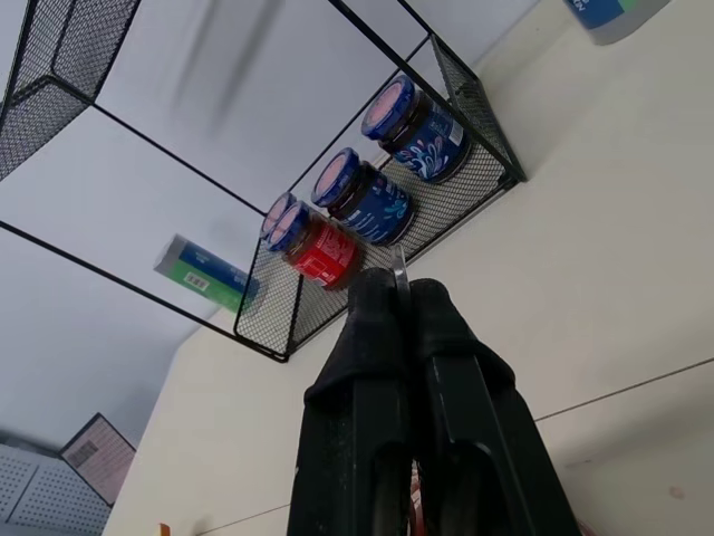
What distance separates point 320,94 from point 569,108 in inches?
11.02

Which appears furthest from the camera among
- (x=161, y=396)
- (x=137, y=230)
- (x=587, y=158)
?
(x=161, y=396)

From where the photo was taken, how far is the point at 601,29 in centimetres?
29.7

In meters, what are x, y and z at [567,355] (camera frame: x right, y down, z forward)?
(0.103, 0.041, 0.210)

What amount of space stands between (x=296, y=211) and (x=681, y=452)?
1.066ft

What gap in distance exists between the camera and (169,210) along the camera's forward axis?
631 mm

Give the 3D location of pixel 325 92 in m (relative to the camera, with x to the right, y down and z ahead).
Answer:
(-0.031, -0.198, 0.490)

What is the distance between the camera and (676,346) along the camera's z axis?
6.86 inches

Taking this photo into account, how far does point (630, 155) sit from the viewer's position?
24.0 centimetres

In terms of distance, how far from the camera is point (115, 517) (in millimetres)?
644

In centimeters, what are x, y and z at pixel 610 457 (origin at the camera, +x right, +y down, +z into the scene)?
(10.2, 7.5, 17.3)

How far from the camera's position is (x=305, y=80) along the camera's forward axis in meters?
0.485

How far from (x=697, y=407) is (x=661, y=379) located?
1.6 centimetres

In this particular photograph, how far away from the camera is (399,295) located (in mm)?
88

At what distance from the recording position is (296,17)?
1.444 ft

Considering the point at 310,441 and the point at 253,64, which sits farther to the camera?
the point at 253,64

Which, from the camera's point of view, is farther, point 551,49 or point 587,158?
point 551,49

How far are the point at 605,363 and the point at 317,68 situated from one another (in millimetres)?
410

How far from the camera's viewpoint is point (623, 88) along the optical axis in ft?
0.890

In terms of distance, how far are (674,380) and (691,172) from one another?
0.104m

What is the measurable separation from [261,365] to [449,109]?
351mm

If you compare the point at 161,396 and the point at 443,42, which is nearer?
the point at 443,42

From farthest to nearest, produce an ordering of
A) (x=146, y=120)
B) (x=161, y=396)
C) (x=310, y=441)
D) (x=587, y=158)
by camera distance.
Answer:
(x=161, y=396) > (x=146, y=120) > (x=587, y=158) > (x=310, y=441)
